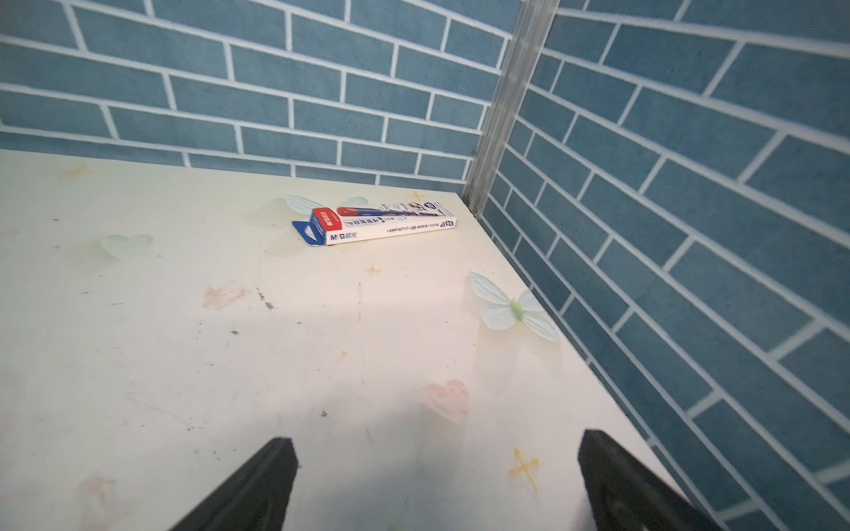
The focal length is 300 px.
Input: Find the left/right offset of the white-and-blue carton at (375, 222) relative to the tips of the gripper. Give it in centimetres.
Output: It's 6.4 centimetres to the left.
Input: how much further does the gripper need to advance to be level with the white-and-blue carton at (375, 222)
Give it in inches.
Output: Estimated 10.9 inches.
